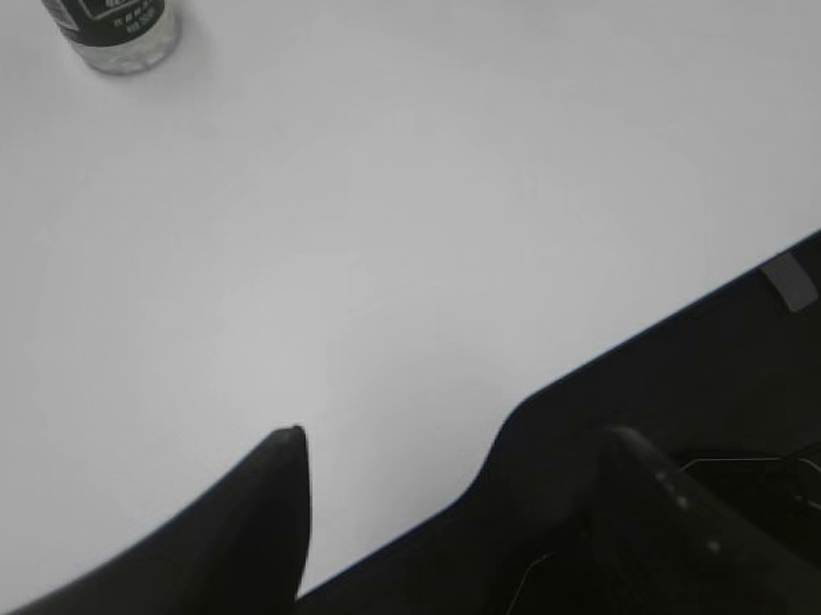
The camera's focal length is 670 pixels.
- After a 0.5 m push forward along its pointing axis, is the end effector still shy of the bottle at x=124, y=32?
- Nope
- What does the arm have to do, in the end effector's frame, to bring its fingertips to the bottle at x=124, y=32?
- Left 168 mm, up 77 mm, forward 282 mm
